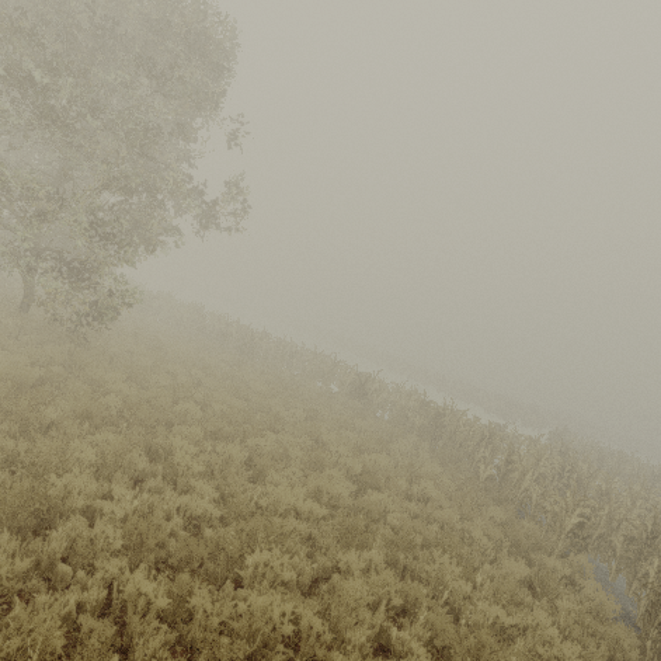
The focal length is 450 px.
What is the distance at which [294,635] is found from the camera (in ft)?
16.6

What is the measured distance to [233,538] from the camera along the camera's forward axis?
245 inches

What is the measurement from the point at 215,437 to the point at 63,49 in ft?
35.3

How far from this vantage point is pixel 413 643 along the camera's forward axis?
205 inches

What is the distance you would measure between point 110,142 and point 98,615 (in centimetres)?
1143

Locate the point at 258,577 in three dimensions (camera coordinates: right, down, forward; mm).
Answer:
(-894, 3094, 5600)

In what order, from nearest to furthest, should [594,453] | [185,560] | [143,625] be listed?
[143,625]
[185,560]
[594,453]

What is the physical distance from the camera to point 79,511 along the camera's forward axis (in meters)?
5.87

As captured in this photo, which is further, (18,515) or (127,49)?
(127,49)

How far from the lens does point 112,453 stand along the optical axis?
6.91 metres

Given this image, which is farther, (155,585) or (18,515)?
(18,515)

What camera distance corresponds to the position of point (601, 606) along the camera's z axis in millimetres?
7861

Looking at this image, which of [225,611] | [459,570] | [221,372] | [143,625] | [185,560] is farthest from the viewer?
[221,372]

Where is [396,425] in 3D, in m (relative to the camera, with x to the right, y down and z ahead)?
(2.62, 3.81, 17.84)

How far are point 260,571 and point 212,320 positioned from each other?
69.9 feet

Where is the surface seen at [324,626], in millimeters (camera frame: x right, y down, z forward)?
(-63, 3333, 5043)

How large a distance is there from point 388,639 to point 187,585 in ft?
8.68

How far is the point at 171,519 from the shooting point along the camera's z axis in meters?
6.14

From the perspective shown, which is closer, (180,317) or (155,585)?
(155,585)

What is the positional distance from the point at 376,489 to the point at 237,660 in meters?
6.50

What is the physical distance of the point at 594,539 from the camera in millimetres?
11331
